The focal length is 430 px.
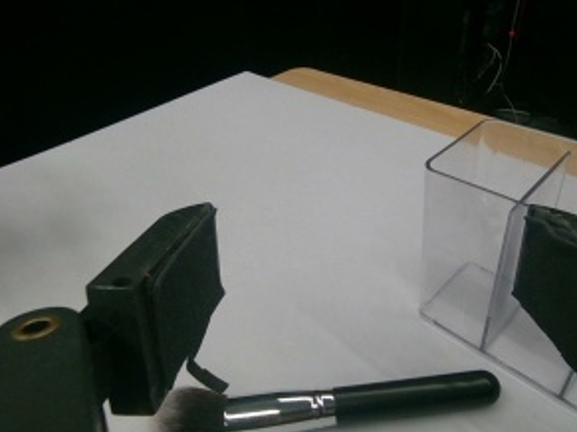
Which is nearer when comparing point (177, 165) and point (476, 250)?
point (476, 250)

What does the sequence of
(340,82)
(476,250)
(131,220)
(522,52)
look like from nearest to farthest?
(476,250), (131,220), (340,82), (522,52)

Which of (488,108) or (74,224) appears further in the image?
(488,108)

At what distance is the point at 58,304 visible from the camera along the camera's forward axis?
0.295 metres

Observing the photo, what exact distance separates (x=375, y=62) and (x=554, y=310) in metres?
1.528

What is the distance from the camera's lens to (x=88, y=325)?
7.0 cm

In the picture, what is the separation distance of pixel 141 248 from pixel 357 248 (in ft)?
0.766

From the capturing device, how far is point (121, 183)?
412mm

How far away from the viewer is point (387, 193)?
0.346m

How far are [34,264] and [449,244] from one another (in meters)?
0.294

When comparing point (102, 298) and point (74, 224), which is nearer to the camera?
point (102, 298)

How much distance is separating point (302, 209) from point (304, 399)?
0.172 meters

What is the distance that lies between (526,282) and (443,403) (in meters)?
0.128

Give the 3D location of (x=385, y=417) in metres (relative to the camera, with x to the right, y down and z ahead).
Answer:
(0.047, 0.097, 0.202)

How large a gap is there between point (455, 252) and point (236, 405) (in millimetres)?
124

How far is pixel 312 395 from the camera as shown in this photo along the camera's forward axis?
0.657 ft

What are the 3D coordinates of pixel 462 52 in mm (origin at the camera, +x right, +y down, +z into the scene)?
(639, -600, 1523)

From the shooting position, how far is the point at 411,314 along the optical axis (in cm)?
24.9

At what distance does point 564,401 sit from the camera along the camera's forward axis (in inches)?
7.29

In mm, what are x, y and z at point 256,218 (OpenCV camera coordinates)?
(-24, 2, 342)

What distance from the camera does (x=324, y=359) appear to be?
0.234m

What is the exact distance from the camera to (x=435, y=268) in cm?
21.5

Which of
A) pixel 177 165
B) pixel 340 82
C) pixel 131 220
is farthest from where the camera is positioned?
pixel 340 82
